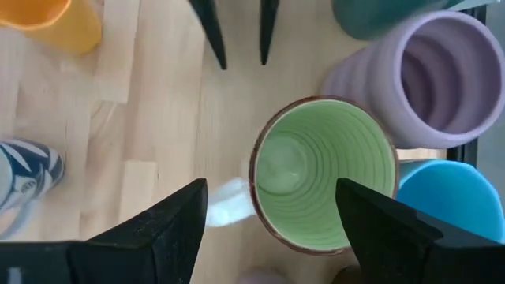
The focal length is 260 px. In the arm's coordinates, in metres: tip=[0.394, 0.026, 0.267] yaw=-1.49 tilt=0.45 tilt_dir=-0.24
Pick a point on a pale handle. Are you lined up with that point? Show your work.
Pale handle: at (230, 208)
Going straight down, the gripper lands at: (240, 173)
Gap right in the picture ≈ -0.010 m
Gap up in the picture ≈ -0.032 m
Picture right, in the arm's axes = (cos(yaw), sin(yaw)) = (cos(-1.49), sin(-1.49)) = (0.081, -0.997)
Picture up, in the arm's axes = (-sin(yaw), cos(yaw)) = (0.997, 0.081)
Move = gap right × picture right + gap up × picture up = -0.010 × (0.081, -0.997) + (-0.032) × (0.997, 0.081) = (-0.033, 0.007) m
New position = tip + move = (0.394, 0.026) + (-0.033, 0.007) = (0.361, 0.033) m
Length of the move = √((-0.033)² + 0.007²) = 0.034 m
Lined up (within 0.02 m)? 0.034 ≥ 0.02, so no
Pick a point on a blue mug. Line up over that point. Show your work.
Blue mug: at (446, 189)
Going straight down, the gripper lands at: (240, 173)
Gap right in the picture ≈ 0.144 m
Gap up in the picture ≈ -0.010 m
Picture right, in the arm's axes = (cos(yaw), sin(yaw)) = (cos(-1.49), sin(-1.49)) = (0.081, -0.997)
Picture up, in the arm's axes = (-sin(yaw), cos(yaw)) = (0.997, 0.081)
Move = gap right × picture right + gap up × picture up = 0.144 × (0.081, -0.997) + (-0.010) × (0.997, 0.081) = (0.002, -0.144) m
New position = tip + move = (0.394, 0.026) + (0.002, -0.144) = (0.396, -0.118) m
Length of the move = √(0.002² + (-0.144)²) = 0.144 m
Lined up before the move (within 0.02 m)? 0.144 ≥ 0.02, so no
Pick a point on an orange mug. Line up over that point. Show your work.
Orange mug: at (60, 22)
Going straight down, the gripper lands at: (240, 173)
Gap right in the picture ≈ -0.185 m
Gap up in the picture ≈ 0.154 m
Picture right, in the arm's axes = (cos(yaw), sin(yaw)) = (cos(-1.49), sin(-1.49)) = (0.081, -0.997)
Picture up, in the arm's axes = (-sin(yaw), cos(yaw)) = (0.997, 0.081)
Move = gap right × picture right + gap up × picture up = -0.185 × (0.081, -0.997) + 0.154 × (0.997, 0.081) = (0.139, 0.197) m
New position = tip + move = (0.394, 0.026) + (0.139, 0.197) = (0.533, 0.223) m
Length of the move = √(0.139² + 0.197²) = 0.241 m
Lined up before the move (within 0.02 m)? 0.241 ≥ 0.02, so no
